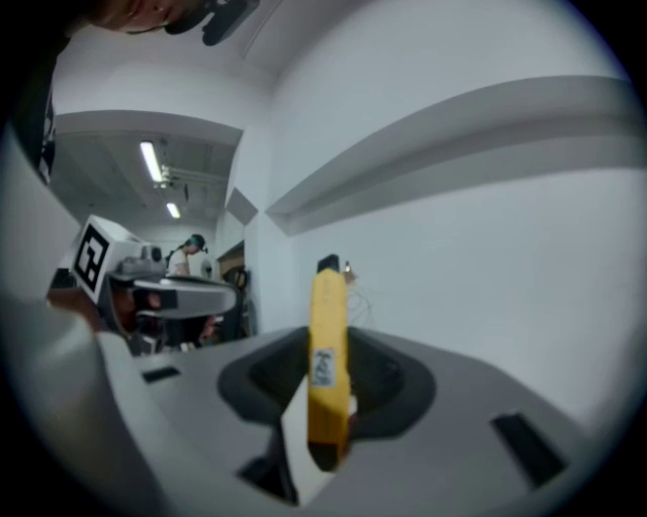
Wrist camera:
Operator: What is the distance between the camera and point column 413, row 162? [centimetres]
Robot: 37.4 cm
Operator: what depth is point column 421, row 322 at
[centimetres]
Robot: 38.5 cm
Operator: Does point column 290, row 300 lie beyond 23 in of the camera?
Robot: yep
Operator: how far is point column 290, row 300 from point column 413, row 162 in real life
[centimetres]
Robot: 89.9 cm
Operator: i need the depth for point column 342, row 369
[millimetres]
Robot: 97 mm
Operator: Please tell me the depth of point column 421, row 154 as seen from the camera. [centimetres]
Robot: 35.5 cm
